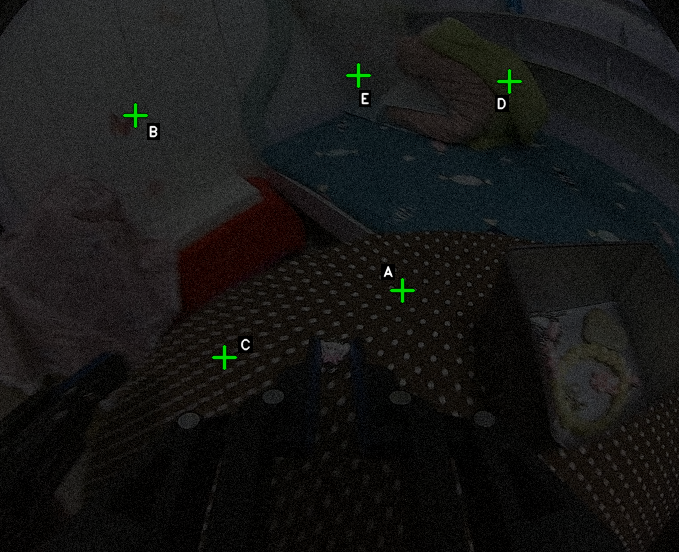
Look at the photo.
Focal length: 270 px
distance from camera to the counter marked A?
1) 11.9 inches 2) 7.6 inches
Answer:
2) 7.6 inches
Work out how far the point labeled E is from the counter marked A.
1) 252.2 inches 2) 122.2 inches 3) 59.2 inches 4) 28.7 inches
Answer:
3) 59.2 inches
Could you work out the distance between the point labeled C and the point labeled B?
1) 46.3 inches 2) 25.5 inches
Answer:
1) 46.3 inches
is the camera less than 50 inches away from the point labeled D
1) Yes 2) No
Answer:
1) Yes
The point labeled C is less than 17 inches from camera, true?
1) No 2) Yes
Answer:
2) Yes
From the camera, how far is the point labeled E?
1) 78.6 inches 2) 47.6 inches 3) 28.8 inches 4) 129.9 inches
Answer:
2) 47.6 inches
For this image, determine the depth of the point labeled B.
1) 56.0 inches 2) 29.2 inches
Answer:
2) 29.2 inches
